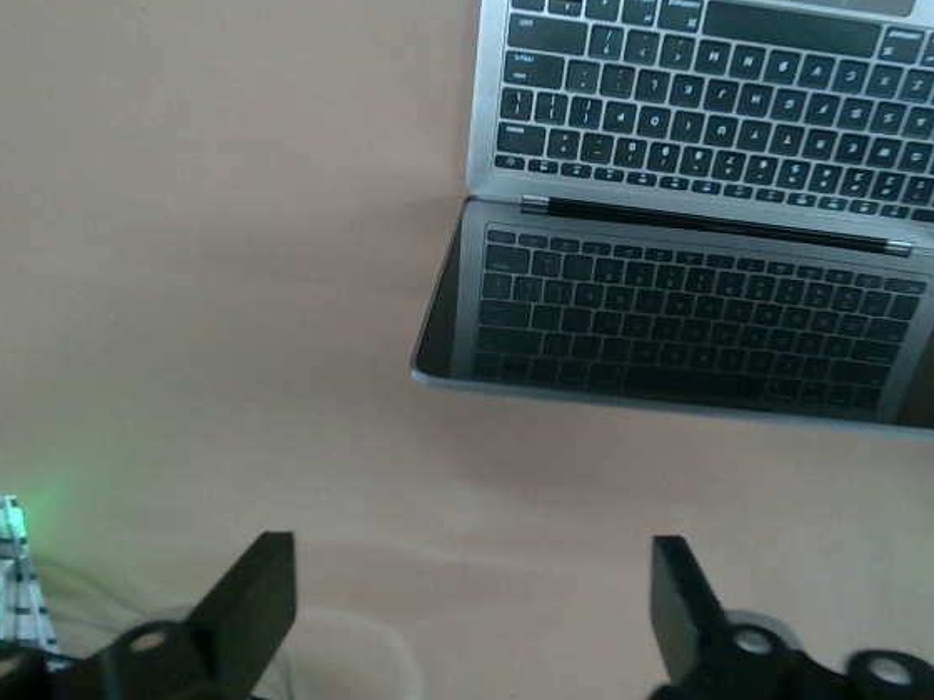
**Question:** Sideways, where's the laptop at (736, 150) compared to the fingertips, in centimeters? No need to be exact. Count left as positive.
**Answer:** -13

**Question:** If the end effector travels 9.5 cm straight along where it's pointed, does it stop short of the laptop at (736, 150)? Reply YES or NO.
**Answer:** YES

